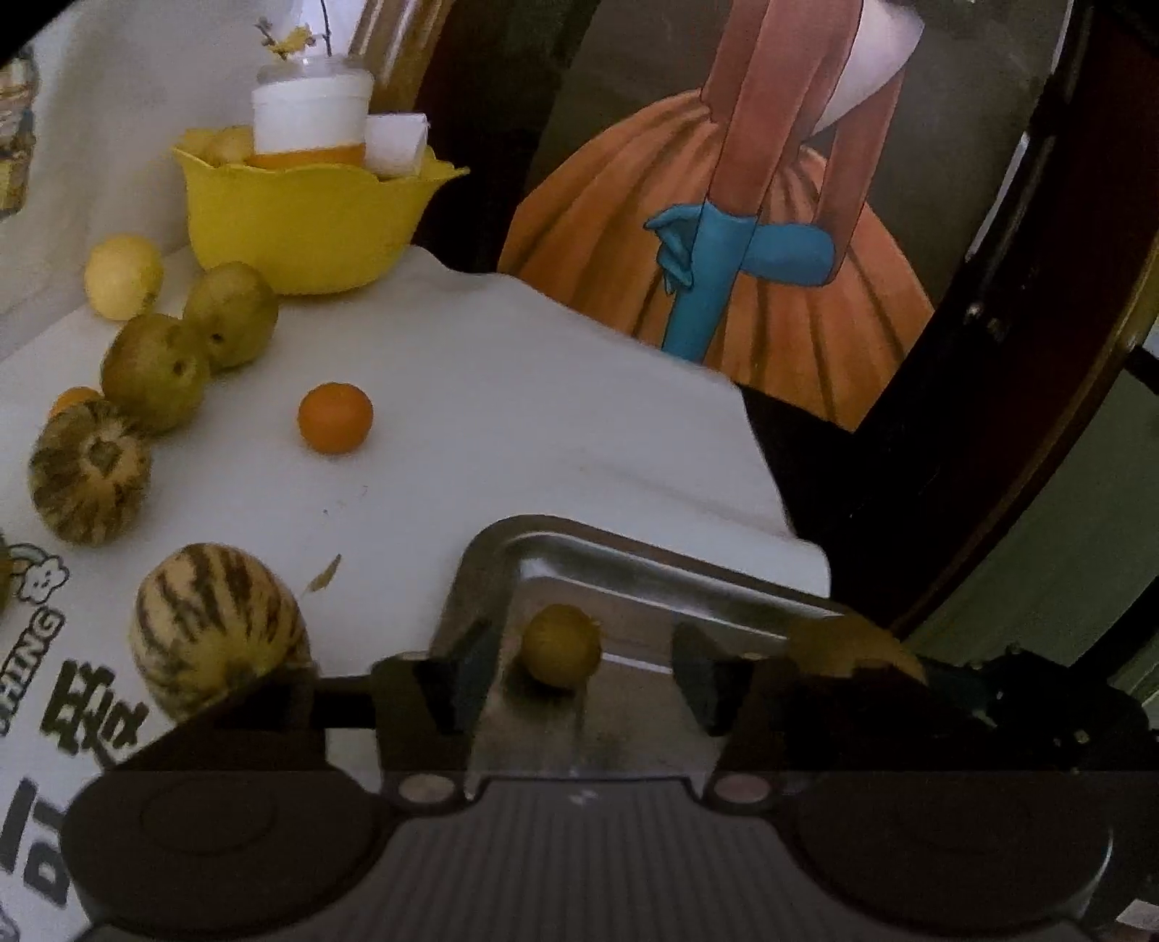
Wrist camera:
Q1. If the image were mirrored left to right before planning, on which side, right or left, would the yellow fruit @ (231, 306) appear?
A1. right

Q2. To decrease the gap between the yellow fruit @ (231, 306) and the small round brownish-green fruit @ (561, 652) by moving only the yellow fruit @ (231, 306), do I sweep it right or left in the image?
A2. right

